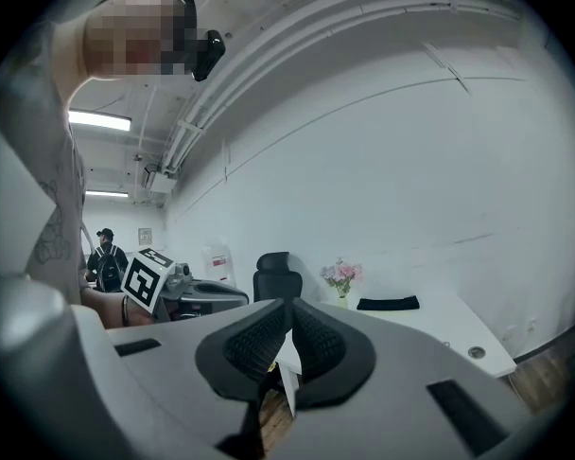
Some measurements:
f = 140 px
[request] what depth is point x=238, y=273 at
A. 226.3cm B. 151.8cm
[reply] B. 151.8cm
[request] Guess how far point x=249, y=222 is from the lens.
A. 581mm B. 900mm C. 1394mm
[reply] C. 1394mm
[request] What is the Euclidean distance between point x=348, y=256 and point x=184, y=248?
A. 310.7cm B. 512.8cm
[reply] A. 310.7cm
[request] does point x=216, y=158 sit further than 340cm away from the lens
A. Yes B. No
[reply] B. No
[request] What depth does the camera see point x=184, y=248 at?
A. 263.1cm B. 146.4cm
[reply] A. 263.1cm
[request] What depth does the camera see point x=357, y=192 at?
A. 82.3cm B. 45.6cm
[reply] A. 82.3cm
